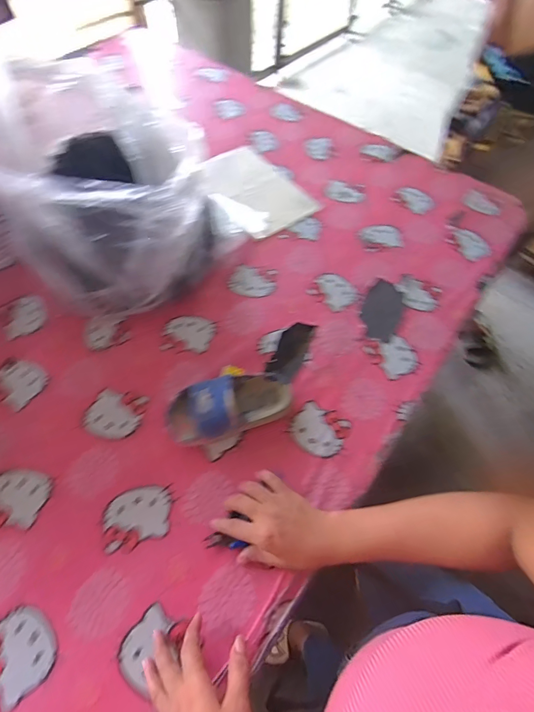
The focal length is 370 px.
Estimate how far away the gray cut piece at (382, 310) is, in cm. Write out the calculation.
Edge pixels: (382, 279), (382, 342)
Physical size: about 11.1 cm
Size in the image = 342 - 279 = 63 px
Distance = focal length * physical size / size in the image = 370 * 11.1 / 63 = 65.2 cm
